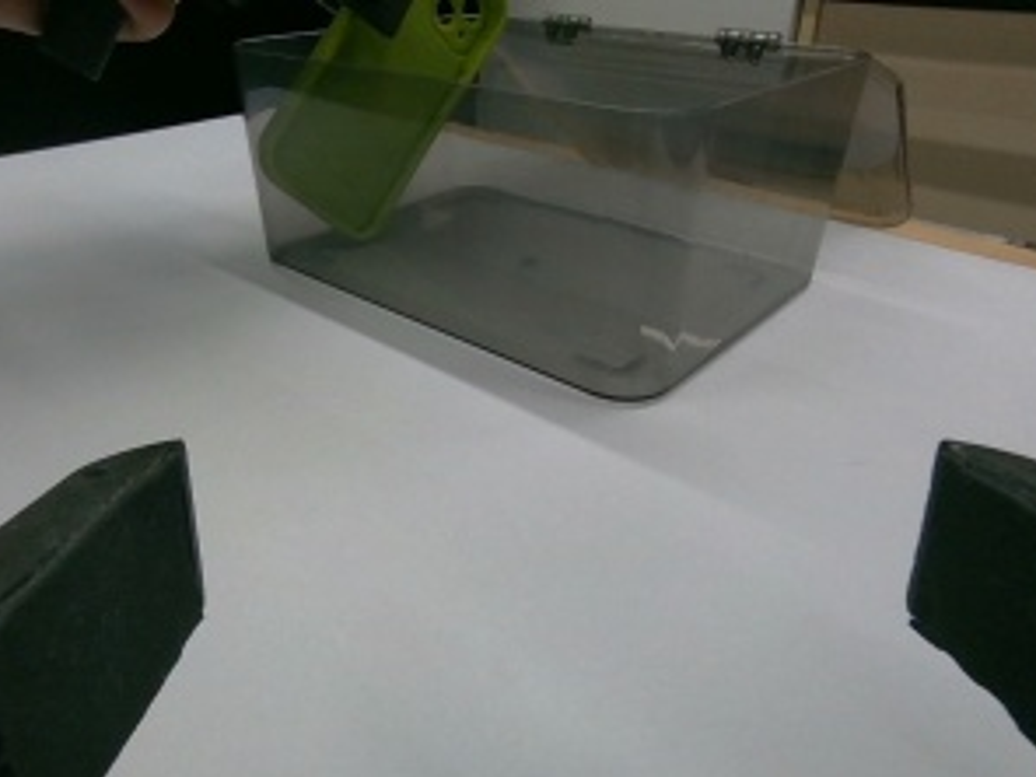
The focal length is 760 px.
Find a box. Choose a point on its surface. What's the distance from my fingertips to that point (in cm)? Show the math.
Where the fingertips would meet: at (545, 463), depth ~ 11.2 cm
Box: at (593, 236), depth ~ 24.3 cm
Ahead = object depth - fingertip depth = 24.3 - 11.2 = 13.1 cm
Right of the fingertips ~ 2.6 cm
Down from the fingertips ~ -6.5 cm
Distance = sqrt(ahead**2 + right**2 + down**2) = sqrt(13.1**2 + 2.6**2 + (-6.5)**2) = 14.9 cm
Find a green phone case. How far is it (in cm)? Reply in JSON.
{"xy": [379, 85], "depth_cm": 27.4}
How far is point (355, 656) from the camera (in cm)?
17.5
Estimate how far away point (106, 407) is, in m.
0.265
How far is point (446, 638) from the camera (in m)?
0.180
